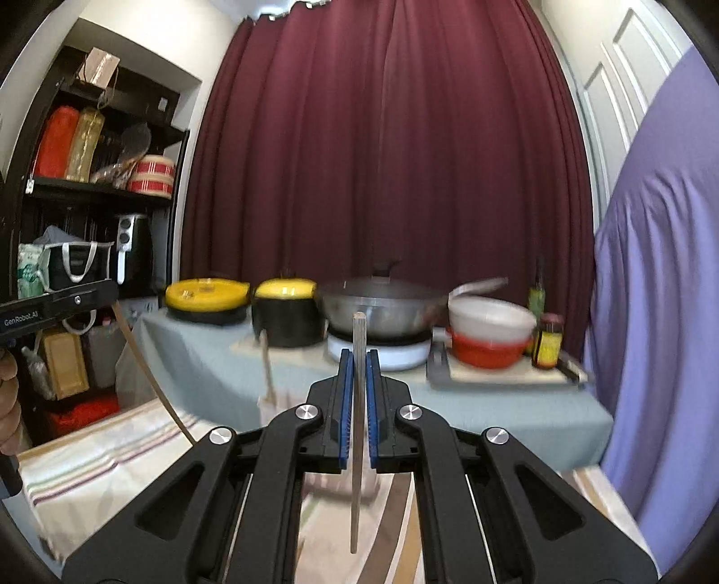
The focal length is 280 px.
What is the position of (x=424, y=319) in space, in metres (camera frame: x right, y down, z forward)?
(0.136, 0.062, 0.570)

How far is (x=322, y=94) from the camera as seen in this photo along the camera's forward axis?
971 millimetres

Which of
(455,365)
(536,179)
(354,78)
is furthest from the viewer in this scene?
(354,78)

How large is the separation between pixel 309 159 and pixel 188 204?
0.644m

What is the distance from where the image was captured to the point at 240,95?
3.475 ft

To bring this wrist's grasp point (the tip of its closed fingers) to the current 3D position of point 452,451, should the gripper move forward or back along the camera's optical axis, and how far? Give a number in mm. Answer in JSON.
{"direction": "back", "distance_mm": 68}

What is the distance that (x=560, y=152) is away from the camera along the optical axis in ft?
2.107

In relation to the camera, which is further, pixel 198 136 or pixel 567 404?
pixel 198 136

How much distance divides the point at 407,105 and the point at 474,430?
1.067 meters

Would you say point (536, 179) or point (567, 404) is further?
point (536, 179)

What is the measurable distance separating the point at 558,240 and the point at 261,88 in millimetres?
1471

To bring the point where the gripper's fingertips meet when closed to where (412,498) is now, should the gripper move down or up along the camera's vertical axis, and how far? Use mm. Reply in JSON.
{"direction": "down", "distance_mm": 289}

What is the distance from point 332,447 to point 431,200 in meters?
0.955

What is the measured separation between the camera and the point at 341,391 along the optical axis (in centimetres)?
9.4

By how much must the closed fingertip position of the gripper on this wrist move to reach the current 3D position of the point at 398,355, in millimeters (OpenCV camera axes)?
(79, 101, 434)

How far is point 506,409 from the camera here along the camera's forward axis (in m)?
0.453

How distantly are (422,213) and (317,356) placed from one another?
60.2 cm

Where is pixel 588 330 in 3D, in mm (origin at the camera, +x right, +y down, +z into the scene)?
(735, 131, 659)

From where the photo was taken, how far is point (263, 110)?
105.1cm

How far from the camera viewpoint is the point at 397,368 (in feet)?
1.886

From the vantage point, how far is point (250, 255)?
1137 millimetres

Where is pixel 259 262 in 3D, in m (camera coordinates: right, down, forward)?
(-0.430, -0.118, 1.126)

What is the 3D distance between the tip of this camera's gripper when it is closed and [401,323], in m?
0.431

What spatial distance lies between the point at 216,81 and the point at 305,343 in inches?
57.82

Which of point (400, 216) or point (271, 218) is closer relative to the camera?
point (400, 216)

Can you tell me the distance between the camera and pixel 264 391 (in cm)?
55.9

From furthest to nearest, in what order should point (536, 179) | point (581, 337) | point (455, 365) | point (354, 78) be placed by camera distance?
point (354, 78)
point (536, 179)
point (581, 337)
point (455, 365)
